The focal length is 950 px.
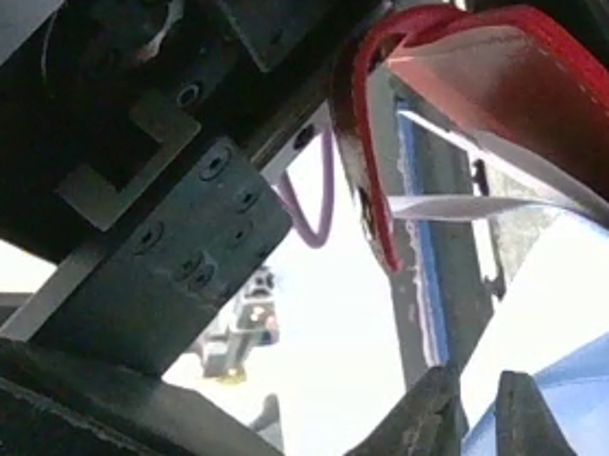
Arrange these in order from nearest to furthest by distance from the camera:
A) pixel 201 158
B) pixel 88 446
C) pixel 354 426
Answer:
pixel 88 446
pixel 201 158
pixel 354 426

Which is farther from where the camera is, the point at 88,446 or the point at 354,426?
the point at 354,426

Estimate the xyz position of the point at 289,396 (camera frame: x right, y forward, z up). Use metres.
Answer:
(-0.010, 0.782, -0.136)

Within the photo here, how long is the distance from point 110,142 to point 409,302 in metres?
0.27

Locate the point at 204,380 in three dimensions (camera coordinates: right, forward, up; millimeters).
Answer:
(-113, 1171, -182)

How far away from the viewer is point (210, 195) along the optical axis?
0.505ft

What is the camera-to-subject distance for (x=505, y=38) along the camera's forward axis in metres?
0.15

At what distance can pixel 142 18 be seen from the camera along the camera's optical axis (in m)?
0.14

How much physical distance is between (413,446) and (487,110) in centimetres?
7.9

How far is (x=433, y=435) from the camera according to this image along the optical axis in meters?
0.11

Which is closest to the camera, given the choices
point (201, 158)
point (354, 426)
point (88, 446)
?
point (88, 446)

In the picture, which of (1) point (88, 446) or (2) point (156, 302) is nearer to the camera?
(1) point (88, 446)

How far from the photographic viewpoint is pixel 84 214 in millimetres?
145

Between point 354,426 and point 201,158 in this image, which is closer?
point 201,158

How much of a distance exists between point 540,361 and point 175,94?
0.07 m

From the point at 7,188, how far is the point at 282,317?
65.4 centimetres

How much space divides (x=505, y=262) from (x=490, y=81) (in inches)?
6.05

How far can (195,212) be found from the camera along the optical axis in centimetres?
15.3

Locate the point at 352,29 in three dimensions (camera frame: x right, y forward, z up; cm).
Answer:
(0.9, 17.5, 3.6)

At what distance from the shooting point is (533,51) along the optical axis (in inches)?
5.68

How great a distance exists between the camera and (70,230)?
15.1cm

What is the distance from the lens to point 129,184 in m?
0.14

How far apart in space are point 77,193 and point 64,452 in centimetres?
4.0
